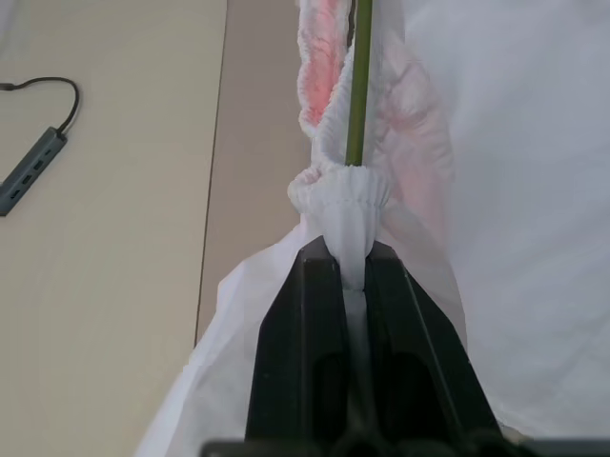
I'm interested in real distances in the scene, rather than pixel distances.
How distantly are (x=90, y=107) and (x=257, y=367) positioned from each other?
0.477m

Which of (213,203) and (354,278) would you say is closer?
(354,278)

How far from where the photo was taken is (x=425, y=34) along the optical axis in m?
0.306

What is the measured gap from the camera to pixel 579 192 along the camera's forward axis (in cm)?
23.0

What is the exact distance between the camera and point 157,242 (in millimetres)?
341

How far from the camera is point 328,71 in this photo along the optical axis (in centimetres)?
13.9

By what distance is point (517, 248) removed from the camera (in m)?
0.233

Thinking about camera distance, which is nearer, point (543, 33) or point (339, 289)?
point (339, 289)

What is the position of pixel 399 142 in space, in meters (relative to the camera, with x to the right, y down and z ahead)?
(0.037, -0.034, 0.146)

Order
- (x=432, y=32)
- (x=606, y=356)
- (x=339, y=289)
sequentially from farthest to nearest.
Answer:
1. (x=432, y=32)
2. (x=606, y=356)
3. (x=339, y=289)

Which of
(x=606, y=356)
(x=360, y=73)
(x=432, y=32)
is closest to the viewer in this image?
(x=360, y=73)

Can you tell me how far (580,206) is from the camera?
228 mm

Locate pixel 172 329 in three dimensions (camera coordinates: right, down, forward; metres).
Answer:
(-0.107, 0.083, 0.303)

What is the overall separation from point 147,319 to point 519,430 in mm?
279

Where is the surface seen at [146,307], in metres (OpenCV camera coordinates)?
(-0.136, 0.068, 0.320)

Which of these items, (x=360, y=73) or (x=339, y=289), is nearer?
(x=339, y=289)

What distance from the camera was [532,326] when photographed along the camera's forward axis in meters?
0.221

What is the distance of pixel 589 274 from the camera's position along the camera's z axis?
0.218 meters

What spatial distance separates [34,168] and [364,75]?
44.6 cm

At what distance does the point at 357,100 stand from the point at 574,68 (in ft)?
0.780

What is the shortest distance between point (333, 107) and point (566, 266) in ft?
0.652

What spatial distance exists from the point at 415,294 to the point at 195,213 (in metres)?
0.292

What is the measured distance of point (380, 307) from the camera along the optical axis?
6.8 centimetres
